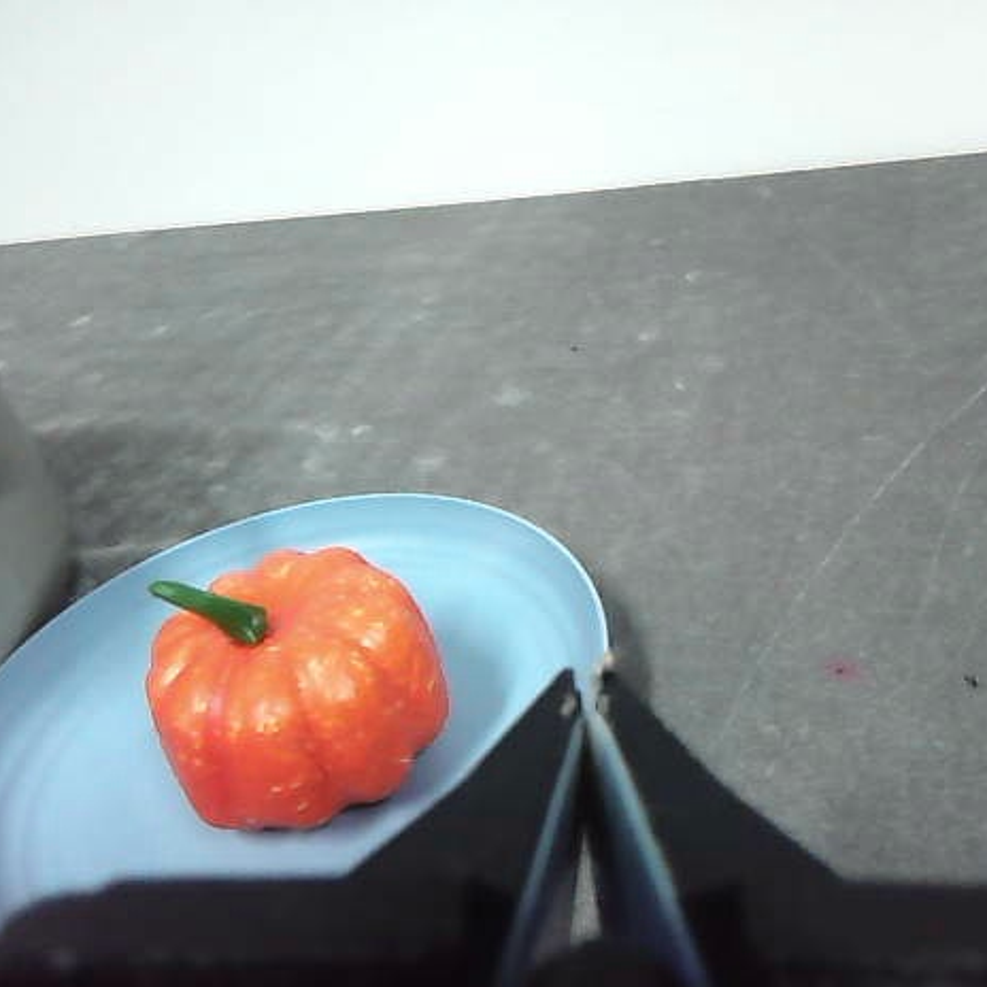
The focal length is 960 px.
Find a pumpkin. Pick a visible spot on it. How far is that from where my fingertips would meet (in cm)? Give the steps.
Where the fingertips would meet: pixel (586, 692), depth ≈ 13.4 cm
Pumpkin: pixel (298, 686), depth ≈ 24.5 cm
Forward = object depth - fingertip depth = 24.5 - 13.4 = 11.1 cm
Right of the fingertips ≈ -7.3 cm
Down from the fingertips ≈ 2.0 cm
Straight-line distance = √(forward² + right² + down²) = √(11.1² + (-7.3)² + 2.0²) = 13.4 cm
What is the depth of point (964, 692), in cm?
27.9
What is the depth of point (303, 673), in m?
0.246
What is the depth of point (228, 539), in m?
0.363
